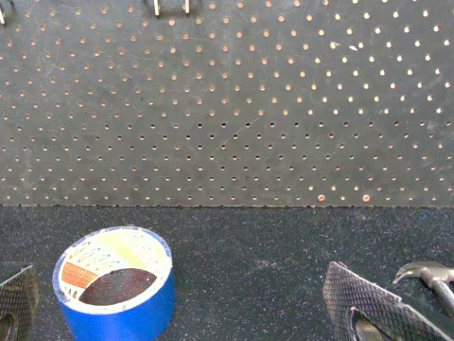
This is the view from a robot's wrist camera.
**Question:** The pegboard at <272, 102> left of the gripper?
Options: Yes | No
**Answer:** No

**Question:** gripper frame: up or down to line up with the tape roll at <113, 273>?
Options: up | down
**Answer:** down

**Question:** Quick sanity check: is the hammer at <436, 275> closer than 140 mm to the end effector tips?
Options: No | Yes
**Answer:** No

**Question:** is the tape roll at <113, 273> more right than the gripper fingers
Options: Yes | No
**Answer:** No

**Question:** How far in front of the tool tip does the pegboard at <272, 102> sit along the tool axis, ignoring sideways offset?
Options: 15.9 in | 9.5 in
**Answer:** 9.5 in

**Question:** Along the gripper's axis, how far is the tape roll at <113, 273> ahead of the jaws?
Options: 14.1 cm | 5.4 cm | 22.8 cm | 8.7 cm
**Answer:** 14.1 cm

